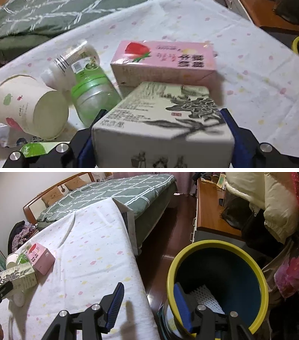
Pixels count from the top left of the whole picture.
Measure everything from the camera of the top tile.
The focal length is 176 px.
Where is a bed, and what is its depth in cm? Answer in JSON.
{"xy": [77, 0], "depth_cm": 104.7}
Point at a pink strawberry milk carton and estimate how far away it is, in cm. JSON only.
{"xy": [166, 60], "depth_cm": 19.9}
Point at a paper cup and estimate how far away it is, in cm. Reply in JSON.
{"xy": [28, 109], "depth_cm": 12.8}
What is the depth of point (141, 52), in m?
0.210
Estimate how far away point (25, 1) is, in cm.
137.4
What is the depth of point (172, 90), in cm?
16.5
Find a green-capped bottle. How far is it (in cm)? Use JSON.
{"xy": [96, 97], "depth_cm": 16.2}
